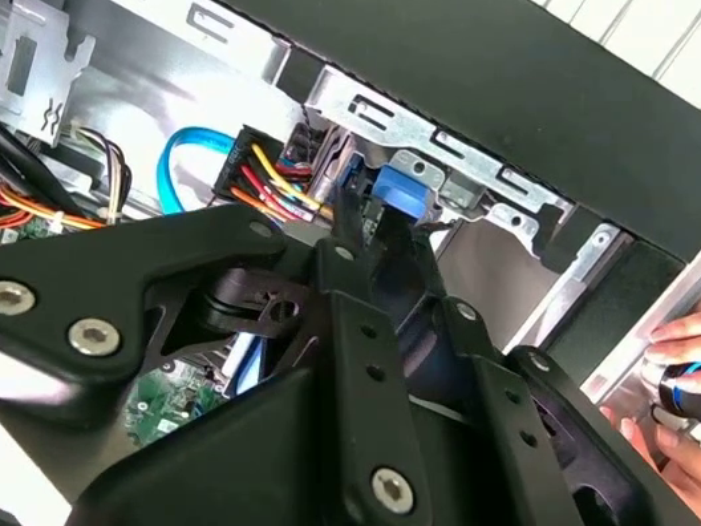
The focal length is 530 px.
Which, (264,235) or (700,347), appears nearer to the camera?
(264,235)

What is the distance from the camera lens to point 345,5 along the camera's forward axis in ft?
0.417

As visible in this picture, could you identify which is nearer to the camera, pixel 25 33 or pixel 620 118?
pixel 620 118

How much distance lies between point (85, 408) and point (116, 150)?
23.2 centimetres

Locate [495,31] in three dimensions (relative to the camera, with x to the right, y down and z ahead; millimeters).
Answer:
(36, -57, 130)

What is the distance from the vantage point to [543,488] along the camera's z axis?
0.075m

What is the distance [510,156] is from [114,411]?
0.115 m

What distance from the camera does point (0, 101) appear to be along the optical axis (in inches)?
9.44

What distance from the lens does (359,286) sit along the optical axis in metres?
0.108

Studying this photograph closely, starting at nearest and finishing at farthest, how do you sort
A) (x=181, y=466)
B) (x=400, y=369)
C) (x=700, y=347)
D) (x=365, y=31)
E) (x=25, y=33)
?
1. (x=181, y=466)
2. (x=400, y=369)
3. (x=365, y=31)
4. (x=25, y=33)
5. (x=700, y=347)

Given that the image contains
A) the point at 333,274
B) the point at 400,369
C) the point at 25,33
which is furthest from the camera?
the point at 25,33

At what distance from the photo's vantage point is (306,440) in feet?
0.237

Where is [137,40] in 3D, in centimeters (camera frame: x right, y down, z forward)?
(-11.8, -12.3, 28.7)

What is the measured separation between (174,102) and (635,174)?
24.8 centimetres

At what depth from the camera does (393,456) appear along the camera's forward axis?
68 mm

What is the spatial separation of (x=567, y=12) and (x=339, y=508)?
31.3 centimetres

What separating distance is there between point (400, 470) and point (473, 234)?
24.5 cm

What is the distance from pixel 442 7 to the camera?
128mm

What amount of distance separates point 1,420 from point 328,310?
2.00 inches

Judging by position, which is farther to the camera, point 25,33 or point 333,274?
point 25,33

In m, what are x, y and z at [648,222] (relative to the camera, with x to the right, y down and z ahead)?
(0.085, -0.011, 0.151)

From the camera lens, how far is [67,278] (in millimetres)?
74

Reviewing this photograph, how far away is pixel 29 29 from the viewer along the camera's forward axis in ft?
0.750
